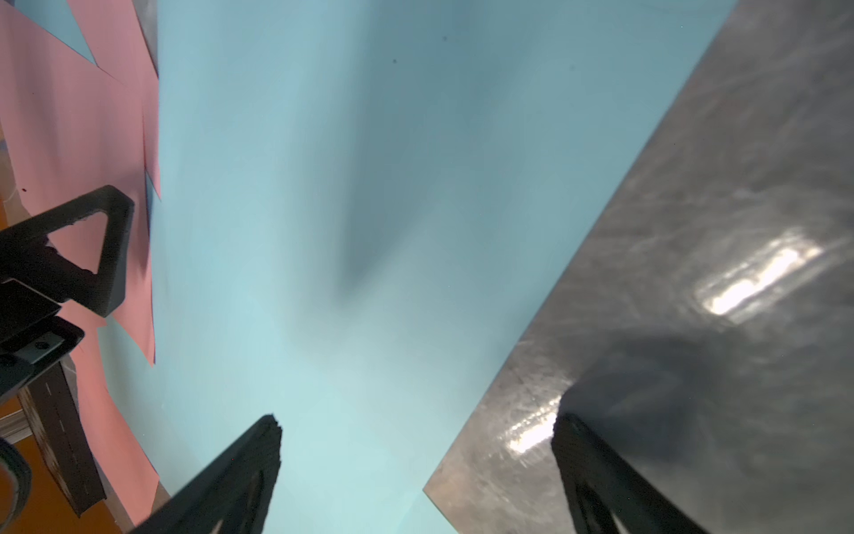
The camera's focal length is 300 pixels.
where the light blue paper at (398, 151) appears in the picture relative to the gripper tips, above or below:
above
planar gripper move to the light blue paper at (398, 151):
left: 8mm / up: 73mm
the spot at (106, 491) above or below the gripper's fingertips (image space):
below
